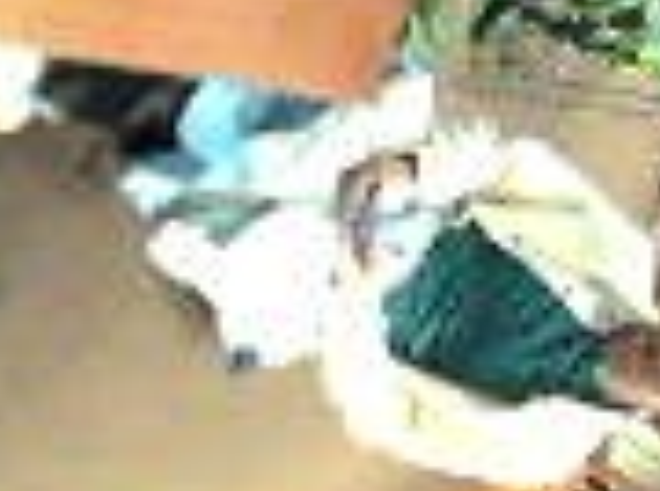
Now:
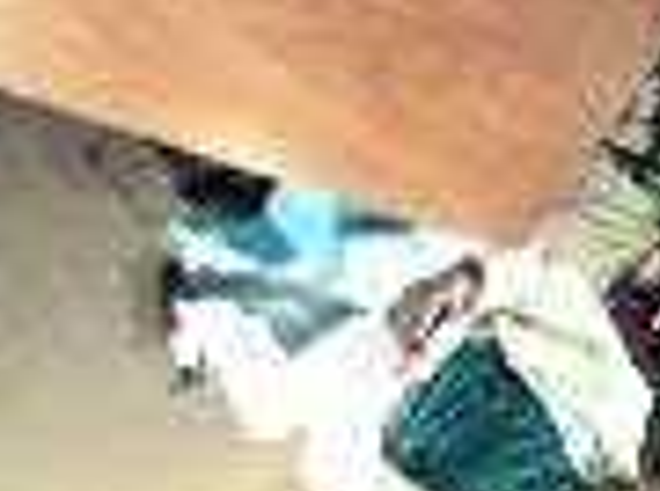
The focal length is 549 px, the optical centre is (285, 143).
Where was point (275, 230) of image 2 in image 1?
[189, 151]
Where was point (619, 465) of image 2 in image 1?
[631, 309]
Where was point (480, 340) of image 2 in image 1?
[458, 227]
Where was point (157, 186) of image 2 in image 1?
hidden
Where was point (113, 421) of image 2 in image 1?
[193, 424]
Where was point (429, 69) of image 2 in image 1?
out of view
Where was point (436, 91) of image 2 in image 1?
out of view
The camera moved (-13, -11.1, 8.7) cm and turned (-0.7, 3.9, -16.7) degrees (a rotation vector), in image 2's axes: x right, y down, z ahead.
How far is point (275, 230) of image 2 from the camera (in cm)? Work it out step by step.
In image 1: (189, 151)
Lens distortion: small
With the camera's turn undone = (189, 151) rotated by (0.7, -3.9, 16.7) degrees = (153, 111)
Disparity in x = 153 - 275 = -122 px
Pixels from centre = 153 - 285 = -132 px
Depth = (focal length * move right - pixels from centre * move ahead) / disparity = (549 * (-13) - (-132) * 8.7) / (-122) = (-7137 - (-1148.4)) / (-122) = -5988.6 / (-122) = 49.1 cm
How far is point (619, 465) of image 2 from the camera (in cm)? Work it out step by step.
In image 1: (631, 309)
Lens distortion: too large to triangulate
Estimated depth ~ 68.1 cm
